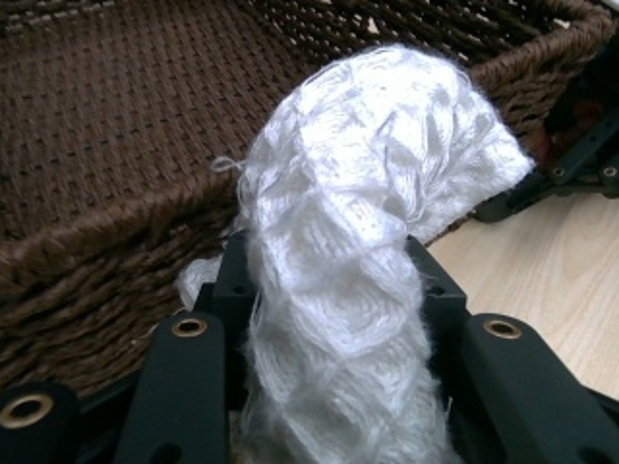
Question: What depth does the camera see pixel <115, 345> at? (Unit: cm)
Answer: 13.5 centimetres

Question: Which is further into the scene, pixel <188, 47> or pixel <604, 366>?
Answer: pixel <188, 47>

Question: camera to pixel <74, 167> distance pls
(Unit: cm)
Answer: 26.5 centimetres

Question: For pixel <304, 271> and pixel <115, 289>, which is farther from the camera?
Answer: pixel <115, 289>

Question: What's the camera depth reading for pixel <264, 391>? (Unit: cm)
Answer: 6.9 centimetres

Question: how far apart pixel <188, 47> and pixel <304, 271>
(Unit: cm)
Answer: 35.4 centimetres

